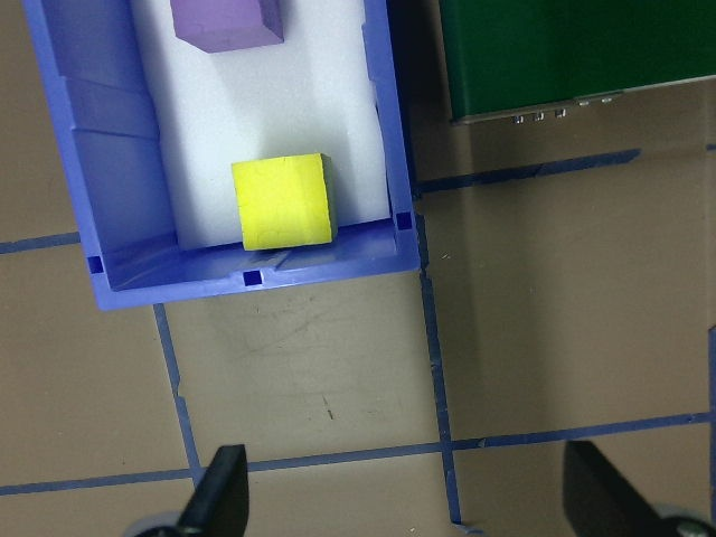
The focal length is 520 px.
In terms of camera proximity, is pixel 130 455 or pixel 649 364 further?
pixel 130 455

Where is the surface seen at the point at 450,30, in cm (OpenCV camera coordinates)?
(5.8, -15.7, 34.2)

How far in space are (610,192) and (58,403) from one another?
0.532 meters

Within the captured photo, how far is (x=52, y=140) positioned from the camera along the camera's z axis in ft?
1.447

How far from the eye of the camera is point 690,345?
44.2 centimetres

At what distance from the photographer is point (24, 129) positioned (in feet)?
1.445

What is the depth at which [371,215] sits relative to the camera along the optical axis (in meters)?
0.403

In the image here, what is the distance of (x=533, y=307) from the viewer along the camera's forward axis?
0.444 m

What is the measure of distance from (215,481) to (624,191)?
404mm

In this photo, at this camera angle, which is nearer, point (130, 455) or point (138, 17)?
point (138, 17)

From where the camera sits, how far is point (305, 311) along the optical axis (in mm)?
459

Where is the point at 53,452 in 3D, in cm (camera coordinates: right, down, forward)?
(-30.3, 18.0, 50.5)

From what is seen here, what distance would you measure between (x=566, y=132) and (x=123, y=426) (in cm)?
47.7

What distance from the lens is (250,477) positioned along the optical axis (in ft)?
1.630

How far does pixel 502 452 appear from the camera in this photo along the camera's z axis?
473 mm

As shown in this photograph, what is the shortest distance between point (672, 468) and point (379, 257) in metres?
0.366

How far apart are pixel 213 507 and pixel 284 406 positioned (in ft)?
1.240

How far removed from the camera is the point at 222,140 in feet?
1.310

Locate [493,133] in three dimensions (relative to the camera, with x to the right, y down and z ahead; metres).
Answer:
(0.106, -0.109, 0.417)

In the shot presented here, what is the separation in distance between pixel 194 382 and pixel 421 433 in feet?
0.706

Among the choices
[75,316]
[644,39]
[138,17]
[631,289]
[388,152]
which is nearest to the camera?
[388,152]

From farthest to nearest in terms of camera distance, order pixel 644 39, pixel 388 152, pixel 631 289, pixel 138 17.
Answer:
pixel 631 289
pixel 138 17
pixel 644 39
pixel 388 152
